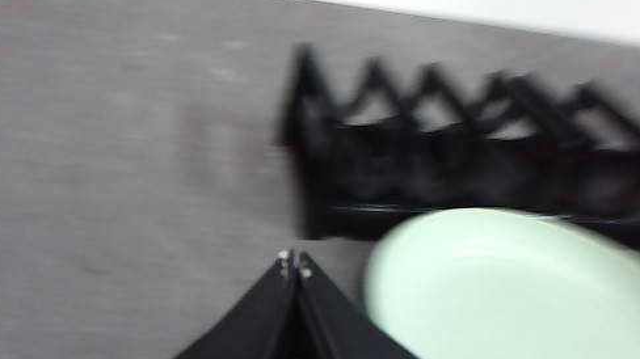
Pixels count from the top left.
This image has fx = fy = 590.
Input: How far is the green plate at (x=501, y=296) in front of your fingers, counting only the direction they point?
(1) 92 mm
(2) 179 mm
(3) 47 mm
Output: 2
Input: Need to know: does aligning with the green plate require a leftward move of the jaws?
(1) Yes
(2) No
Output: 2
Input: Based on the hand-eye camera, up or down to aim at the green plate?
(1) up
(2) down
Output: 2
